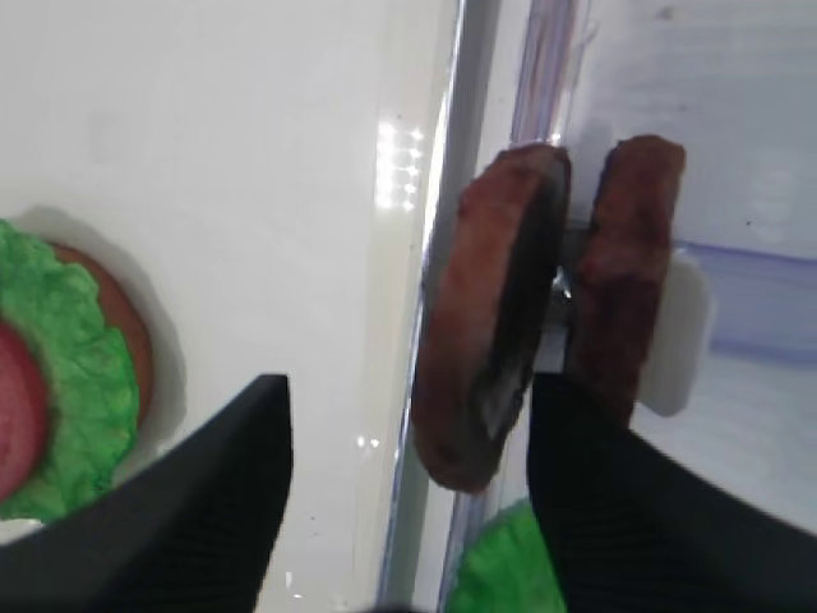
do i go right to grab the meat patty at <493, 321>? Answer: yes
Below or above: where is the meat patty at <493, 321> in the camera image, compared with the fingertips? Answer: above
